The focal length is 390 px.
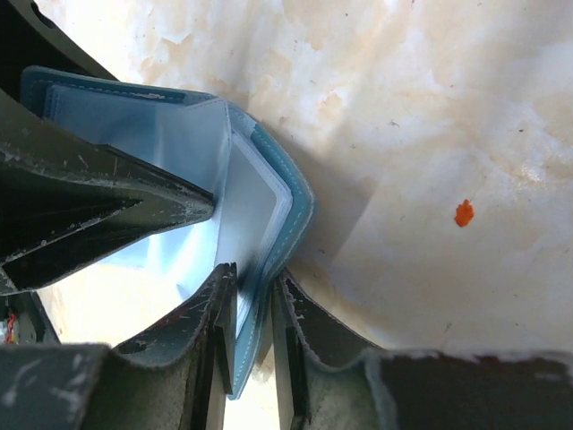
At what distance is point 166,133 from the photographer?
0.16 metres

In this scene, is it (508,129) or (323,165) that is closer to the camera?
(508,129)

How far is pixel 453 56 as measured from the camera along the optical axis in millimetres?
108

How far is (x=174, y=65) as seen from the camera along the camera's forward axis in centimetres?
19.4

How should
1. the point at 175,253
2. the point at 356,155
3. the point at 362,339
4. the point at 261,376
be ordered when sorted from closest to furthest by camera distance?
1. the point at 362,339
2. the point at 356,155
3. the point at 261,376
4. the point at 175,253

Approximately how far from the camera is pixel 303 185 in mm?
132

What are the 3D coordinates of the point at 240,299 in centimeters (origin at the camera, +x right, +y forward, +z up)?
(-1.8, 14.9, -3.3)

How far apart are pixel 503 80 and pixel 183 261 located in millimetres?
155

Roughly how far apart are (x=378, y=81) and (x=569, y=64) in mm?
48

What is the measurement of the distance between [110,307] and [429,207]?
24.3 centimetres

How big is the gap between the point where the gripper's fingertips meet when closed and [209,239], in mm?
36

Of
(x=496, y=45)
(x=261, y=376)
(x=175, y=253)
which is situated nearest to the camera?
(x=496, y=45)

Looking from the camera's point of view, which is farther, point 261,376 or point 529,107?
point 261,376

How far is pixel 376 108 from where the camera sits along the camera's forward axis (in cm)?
12.4

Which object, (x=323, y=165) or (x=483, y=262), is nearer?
(x=483, y=262)

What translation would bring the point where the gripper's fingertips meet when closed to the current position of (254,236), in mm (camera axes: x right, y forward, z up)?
(1, -4, 13)

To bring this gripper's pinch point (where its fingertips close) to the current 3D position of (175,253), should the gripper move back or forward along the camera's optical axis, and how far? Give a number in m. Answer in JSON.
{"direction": "forward", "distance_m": 0.049}

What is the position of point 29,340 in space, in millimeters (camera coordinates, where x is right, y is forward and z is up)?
(-275, 392, -134)

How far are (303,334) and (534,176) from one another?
0.07 meters

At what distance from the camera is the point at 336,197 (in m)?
0.14

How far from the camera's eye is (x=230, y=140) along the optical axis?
0.16 m

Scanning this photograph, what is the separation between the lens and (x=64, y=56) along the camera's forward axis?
0.422ft

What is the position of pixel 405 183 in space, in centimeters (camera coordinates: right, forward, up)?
(3.6, 12.0, 1.0)

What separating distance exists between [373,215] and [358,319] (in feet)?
0.12

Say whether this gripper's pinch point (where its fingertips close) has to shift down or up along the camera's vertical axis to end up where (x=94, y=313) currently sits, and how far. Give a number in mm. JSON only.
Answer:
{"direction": "down", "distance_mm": 57}

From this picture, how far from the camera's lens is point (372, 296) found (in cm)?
13.2

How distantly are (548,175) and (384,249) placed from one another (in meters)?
0.05
